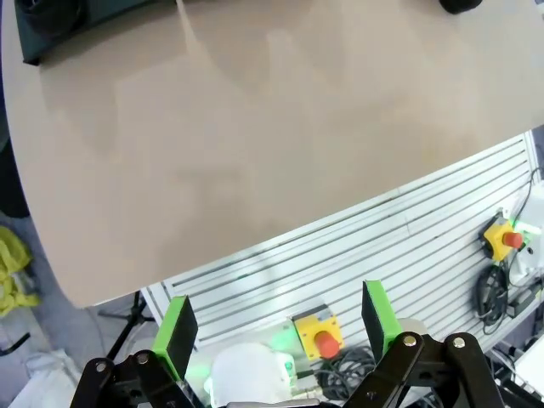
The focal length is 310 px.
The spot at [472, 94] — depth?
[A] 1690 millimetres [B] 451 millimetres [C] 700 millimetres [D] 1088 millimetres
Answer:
B
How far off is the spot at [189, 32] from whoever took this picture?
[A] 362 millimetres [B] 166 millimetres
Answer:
A
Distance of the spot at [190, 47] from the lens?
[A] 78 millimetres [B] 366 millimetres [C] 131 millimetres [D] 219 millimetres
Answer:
B
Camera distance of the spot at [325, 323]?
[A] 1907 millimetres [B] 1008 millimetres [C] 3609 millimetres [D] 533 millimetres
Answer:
D
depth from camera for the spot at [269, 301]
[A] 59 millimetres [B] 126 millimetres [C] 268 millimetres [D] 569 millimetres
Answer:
D
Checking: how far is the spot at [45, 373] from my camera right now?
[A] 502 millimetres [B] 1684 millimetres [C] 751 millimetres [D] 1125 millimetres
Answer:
D
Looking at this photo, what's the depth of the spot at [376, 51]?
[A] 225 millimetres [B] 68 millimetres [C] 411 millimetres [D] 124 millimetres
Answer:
C
